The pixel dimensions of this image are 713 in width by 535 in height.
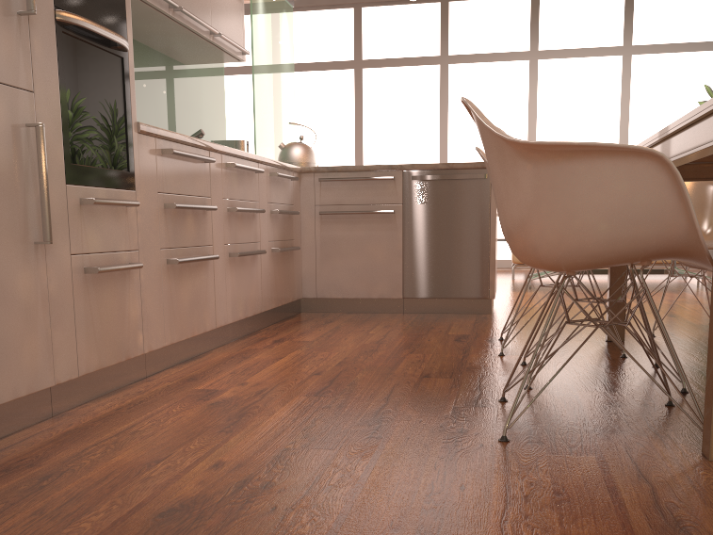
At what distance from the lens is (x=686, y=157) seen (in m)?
2.38

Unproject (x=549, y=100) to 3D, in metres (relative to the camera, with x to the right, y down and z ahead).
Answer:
(2.22, -1.90, 9.90)

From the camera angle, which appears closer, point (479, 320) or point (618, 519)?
point (618, 519)

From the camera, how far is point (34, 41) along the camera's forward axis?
232 centimetres

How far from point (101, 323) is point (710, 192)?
3214mm

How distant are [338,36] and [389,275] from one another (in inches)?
231

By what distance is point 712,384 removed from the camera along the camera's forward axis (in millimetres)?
1848

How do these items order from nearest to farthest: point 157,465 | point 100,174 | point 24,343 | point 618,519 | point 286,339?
1. point 618,519
2. point 157,465
3. point 24,343
4. point 100,174
5. point 286,339

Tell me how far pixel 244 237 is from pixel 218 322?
56 centimetres

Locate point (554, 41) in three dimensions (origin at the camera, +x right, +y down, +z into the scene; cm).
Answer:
(224, -253, 987)

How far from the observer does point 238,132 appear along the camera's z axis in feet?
34.7

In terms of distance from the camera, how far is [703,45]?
958 centimetres

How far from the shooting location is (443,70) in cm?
1009

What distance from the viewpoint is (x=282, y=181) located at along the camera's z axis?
15.8 ft

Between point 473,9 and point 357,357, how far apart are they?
24.6 feet

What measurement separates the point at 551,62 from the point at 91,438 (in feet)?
28.7

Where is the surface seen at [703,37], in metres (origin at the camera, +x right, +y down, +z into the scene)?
(3.81, -2.50, 9.58)

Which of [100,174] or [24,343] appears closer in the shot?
[24,343]

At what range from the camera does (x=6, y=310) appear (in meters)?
2.13

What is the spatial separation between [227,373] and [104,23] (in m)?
1.25

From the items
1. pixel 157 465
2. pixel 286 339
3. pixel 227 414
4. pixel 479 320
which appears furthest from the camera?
pixel 479 320

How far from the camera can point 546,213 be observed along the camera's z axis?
2022 millimetres

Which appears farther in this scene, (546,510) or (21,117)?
(21,117)
